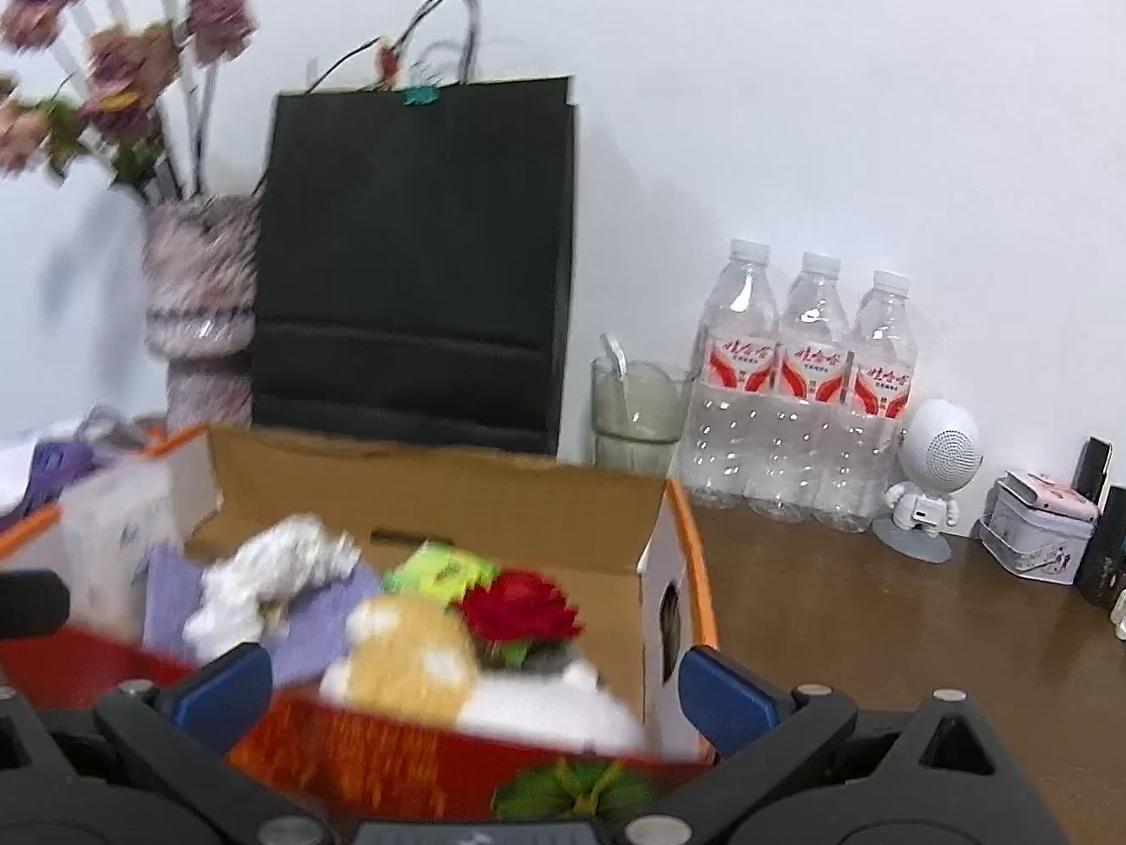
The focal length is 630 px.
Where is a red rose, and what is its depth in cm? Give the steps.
Position in the image: (524, 607)
Endpoints: (457, 606), (572, 606)
Apparent size = 572 − 457 = 115 px
Physical size ≈ 5.1 cm
Distance = focal length × physical size / apparent size = 630 × 5.1 / 115 = 27.9 cm
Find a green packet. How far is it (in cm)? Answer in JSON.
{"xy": [440, 572], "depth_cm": 34.9}
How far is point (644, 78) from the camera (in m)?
0.42
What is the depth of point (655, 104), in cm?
43.2
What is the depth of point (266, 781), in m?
0.22
